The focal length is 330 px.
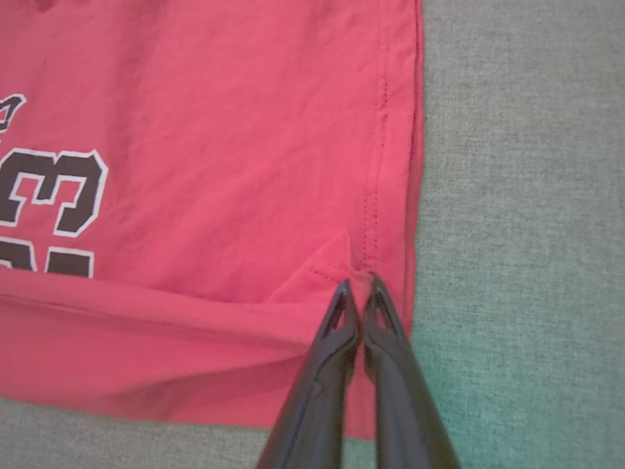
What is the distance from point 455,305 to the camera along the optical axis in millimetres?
117

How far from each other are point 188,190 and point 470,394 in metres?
0.144

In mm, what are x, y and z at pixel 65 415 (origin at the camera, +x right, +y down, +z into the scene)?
(-115, 84, 156)

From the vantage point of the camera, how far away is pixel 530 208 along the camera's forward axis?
11.7cm

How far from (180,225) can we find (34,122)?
121mm

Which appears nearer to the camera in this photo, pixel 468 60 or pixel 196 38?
pixel 468 60

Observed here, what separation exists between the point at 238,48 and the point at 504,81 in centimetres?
12.7

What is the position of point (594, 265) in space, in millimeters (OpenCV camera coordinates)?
(104, 11, 106)

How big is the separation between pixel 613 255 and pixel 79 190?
23.4 cm

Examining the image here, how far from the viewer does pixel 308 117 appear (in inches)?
5.98

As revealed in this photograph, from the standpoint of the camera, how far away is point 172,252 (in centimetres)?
14.6

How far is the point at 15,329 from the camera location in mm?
159

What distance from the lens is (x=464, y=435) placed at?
0.107 metres

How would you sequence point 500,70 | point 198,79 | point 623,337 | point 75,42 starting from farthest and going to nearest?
point 75,42 → point 198,79 → point 500,70 → point 623,337

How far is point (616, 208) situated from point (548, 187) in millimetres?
26

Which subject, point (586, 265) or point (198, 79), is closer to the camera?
point (586, 265)

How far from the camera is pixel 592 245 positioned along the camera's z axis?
0.355 feet

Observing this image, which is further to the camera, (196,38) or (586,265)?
(196,38)

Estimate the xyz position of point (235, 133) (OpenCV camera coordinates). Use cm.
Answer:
(-3.4, -4.6, 15.9)

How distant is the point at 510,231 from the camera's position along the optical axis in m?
0.117

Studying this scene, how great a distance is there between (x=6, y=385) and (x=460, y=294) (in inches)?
8.18

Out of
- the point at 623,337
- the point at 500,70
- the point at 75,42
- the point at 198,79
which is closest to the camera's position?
the point at 623,337

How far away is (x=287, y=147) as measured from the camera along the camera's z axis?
15.0 cm
